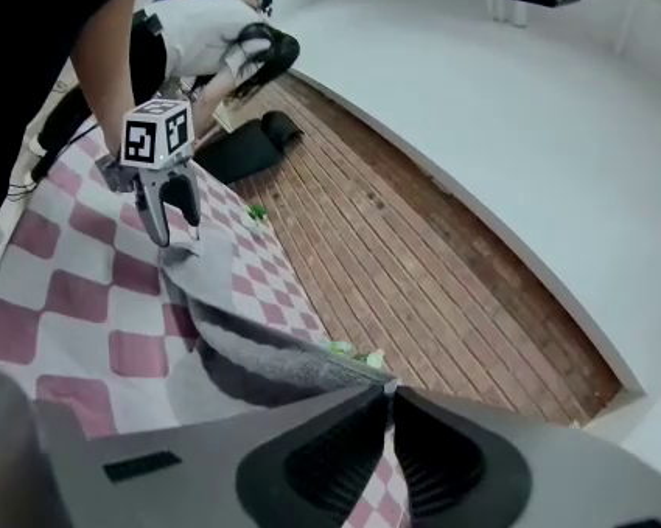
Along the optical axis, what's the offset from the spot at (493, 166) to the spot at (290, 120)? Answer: The spot at (290, 120) is farther by 707 millimetres.
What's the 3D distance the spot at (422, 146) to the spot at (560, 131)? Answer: I'd say 544 millimetres.
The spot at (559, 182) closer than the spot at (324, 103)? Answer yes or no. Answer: yes
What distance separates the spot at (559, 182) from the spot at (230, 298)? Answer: Close to 989 millimetres.
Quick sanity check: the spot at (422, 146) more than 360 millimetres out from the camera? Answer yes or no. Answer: yes
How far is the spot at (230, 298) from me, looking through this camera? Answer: The spot at (230, 298) sits about 539 millimetres away.
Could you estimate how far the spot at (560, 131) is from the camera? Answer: I'd estimate 527 millimetres.
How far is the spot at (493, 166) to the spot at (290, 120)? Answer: Around 1178 millimetres, point to point.
